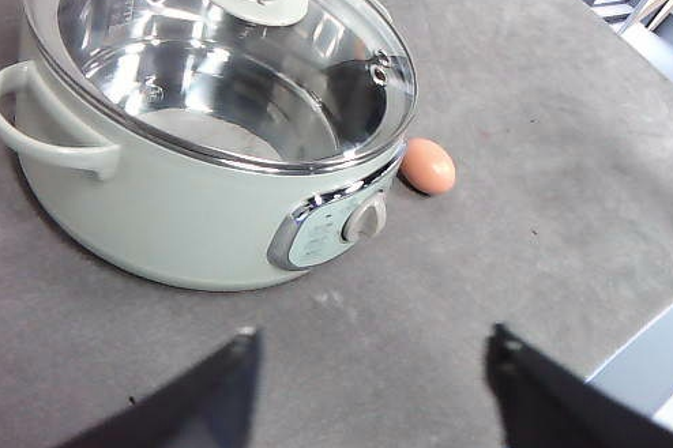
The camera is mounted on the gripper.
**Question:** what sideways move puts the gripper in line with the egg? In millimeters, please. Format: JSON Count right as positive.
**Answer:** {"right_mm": 49}

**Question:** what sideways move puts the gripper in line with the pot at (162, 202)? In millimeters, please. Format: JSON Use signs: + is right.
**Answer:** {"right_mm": -115}

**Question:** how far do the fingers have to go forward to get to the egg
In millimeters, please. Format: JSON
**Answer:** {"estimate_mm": 415}

